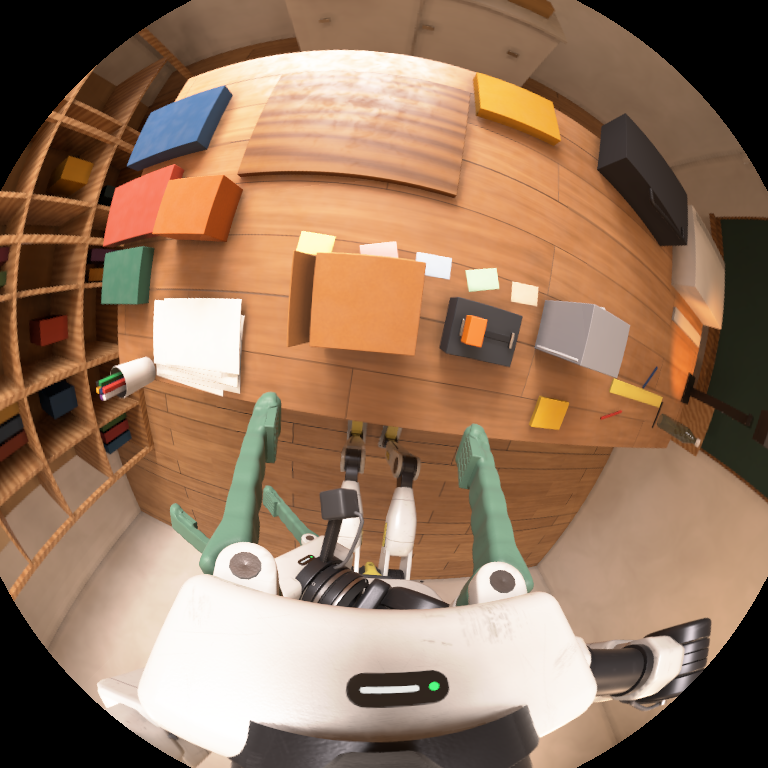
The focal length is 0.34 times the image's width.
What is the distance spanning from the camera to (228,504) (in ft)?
0.24

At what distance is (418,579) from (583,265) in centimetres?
270.6

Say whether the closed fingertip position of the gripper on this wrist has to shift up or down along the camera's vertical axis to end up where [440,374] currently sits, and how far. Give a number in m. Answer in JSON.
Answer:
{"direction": "up", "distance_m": 0.054}

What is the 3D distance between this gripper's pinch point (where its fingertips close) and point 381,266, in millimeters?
305

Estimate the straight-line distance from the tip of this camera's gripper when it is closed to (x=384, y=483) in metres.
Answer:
1.54

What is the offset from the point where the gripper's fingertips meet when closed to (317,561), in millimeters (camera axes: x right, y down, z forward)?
(-48, 117, 3)

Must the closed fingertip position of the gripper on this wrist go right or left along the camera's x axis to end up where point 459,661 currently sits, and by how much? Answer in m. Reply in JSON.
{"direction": "right", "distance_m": 0.023}

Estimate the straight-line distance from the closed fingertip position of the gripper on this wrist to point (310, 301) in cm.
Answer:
33.9

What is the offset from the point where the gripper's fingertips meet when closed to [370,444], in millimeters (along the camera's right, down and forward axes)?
(-72, 324, 1319)

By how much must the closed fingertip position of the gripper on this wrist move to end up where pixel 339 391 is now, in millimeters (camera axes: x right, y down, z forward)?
(-96, -14, 425)

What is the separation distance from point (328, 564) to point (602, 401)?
91.4 cm

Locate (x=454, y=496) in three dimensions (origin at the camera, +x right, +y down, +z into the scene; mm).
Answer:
(496, 792, 1659)

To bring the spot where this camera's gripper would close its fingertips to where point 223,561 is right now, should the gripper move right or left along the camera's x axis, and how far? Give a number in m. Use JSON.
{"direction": "left", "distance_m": 0.036}

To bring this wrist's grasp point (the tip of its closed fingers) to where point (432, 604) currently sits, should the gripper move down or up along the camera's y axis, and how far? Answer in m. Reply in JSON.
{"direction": "down", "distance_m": 0.124}

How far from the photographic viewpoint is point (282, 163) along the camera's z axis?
0.40 meters

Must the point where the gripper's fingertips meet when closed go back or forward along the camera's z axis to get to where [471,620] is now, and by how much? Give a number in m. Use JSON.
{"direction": "back", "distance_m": 0.135}

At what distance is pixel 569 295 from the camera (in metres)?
0.54

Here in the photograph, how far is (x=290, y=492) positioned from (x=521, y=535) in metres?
2.07

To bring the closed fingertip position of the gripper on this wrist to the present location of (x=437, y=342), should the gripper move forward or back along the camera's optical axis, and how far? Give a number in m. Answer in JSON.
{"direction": "forward", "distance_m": 0.399}

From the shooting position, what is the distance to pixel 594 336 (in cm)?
39.5
